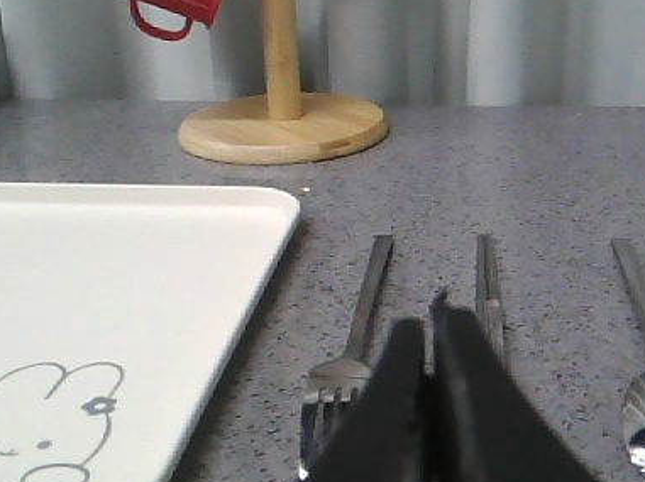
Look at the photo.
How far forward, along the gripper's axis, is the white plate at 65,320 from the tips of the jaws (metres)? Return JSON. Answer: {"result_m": 0.21}
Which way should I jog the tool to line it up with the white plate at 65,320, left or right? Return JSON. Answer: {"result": "left"}
